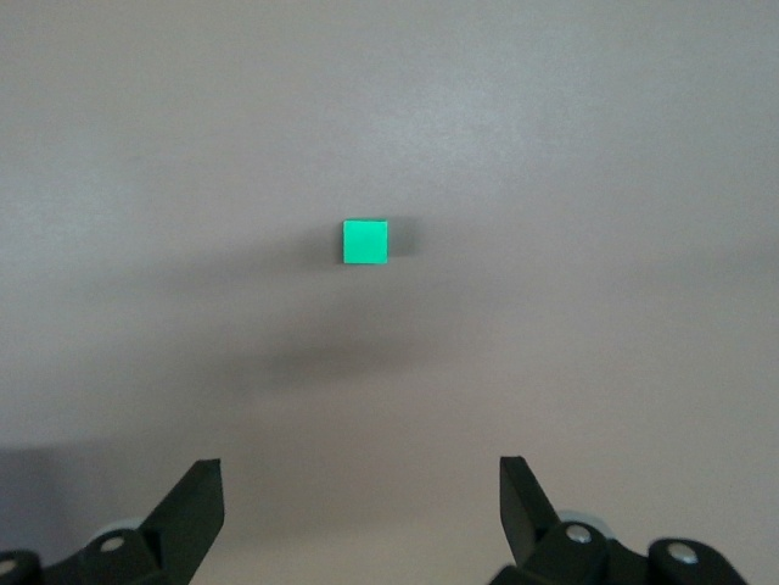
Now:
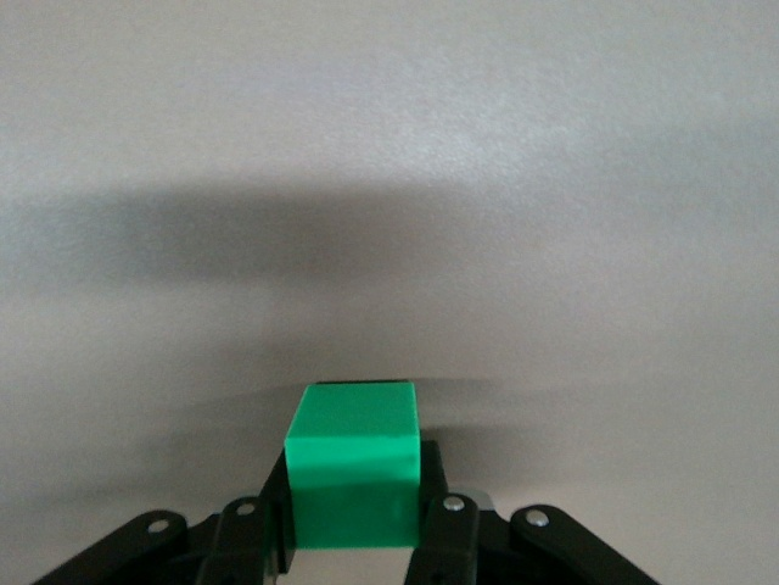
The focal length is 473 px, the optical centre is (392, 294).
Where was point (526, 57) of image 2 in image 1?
[414, 85]
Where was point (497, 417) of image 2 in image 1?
[420, 220]
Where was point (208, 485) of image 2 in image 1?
[311, 258]
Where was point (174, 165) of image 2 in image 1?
[296, 133]
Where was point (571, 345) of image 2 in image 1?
[444, 189]
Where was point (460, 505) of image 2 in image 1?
on the gripper
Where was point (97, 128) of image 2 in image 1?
[269, 123]
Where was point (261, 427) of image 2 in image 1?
[330, 231]
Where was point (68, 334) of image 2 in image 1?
[259, 199]
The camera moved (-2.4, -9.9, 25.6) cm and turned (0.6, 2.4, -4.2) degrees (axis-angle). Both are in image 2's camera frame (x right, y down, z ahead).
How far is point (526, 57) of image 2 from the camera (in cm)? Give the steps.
Match in image 1: (414, 85)
Lens distortion: small
With the camera's turn undone = (414, 85) rotated by (-0.6, -2.4, 4.2) degrees = (409, 93)
Shift in x = 409 - 526 = -117 px
Pixels from centre = 409 - 392 = 17 px
Depth = (focal length × move right - pixels from centre × move ahead) / shift = (473 × (-2.4) - 17 × 25.6) / (-117) = (-1135.2 - 435.2) / (-117) = -1570.4 / (-117) = 13.4 cm
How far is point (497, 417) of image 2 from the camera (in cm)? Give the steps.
Match in image 1: (420, 220)
Lens distortion: small
With the camera's turn undone = (420, 220) rotated by (-0.6, -2.4, 4.2) degrees = (405, 227)
Shift in y = 227 - 417 = -190 px
Pixels from centre = 227 - 294 = -67 px
Depth = (focal length × move down - pixels from centre × move ahead) / shift = (473 × (-9.9) - (-67) × 25.6) / (-190) = (-4682.7 - (-1715.2)) / (-190) = -2967.5 / (-190) = 15.6 cm
